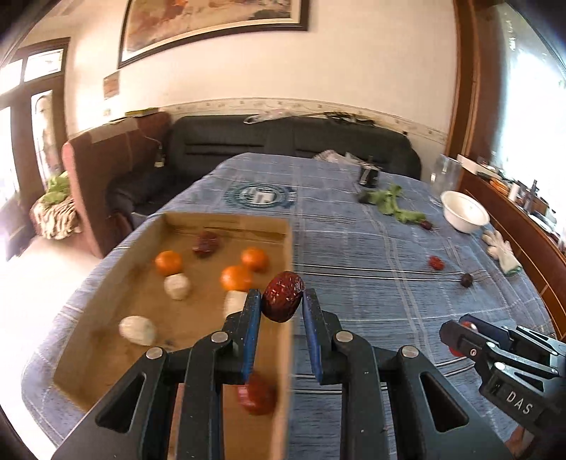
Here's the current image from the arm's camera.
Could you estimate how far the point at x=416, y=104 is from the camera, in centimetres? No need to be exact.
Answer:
117 centimetres.
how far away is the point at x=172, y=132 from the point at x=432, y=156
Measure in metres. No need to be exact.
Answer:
2.05 metres.
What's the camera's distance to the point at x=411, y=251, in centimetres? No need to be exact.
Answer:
33 centimetres.
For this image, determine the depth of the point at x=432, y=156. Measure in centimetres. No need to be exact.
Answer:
133 centimetres.
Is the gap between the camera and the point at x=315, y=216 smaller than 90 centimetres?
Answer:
Yes.
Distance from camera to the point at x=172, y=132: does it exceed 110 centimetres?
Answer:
Yes.
